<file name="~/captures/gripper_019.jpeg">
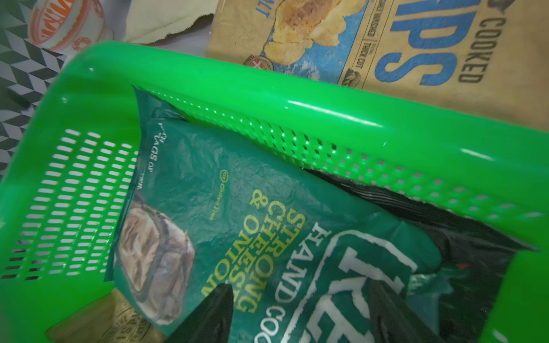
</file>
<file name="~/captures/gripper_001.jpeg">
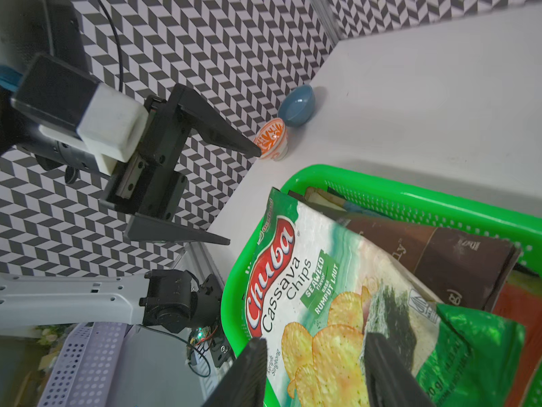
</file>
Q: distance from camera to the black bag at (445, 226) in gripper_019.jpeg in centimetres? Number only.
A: 10.3
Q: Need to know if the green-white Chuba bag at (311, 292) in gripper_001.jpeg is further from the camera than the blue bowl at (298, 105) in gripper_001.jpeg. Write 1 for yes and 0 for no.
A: 0
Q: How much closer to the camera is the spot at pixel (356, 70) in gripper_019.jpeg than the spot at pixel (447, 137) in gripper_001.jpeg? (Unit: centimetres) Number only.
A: 16.1
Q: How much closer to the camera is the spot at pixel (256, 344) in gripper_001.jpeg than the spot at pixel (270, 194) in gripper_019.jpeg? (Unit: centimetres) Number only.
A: 3.3
